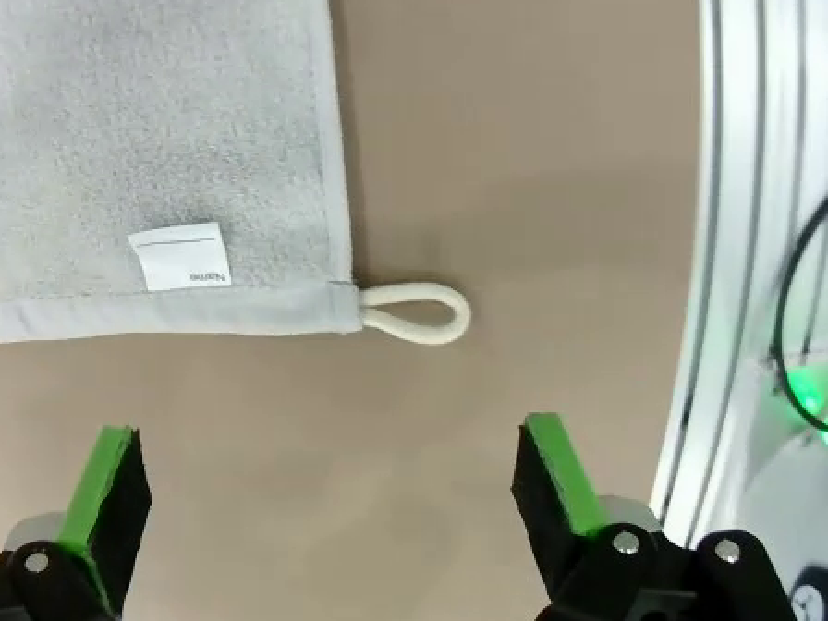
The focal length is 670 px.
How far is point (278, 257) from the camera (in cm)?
22.2
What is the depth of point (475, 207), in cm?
21.0
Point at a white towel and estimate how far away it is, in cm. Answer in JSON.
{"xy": [39, 41], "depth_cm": 20.0}
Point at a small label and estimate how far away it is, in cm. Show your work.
Location: (182, 257)
Edge pixels: (175, 228), (182, 287)
Apparent span = sqrt((182 - 175)^2 + (287 - 228)^2) = 59 px
Actual span: about 2.1 cm
Depth = focal length * actual span / apparent span = 670 * 2.1 / 59 = 23.8 cm
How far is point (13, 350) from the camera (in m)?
0.247
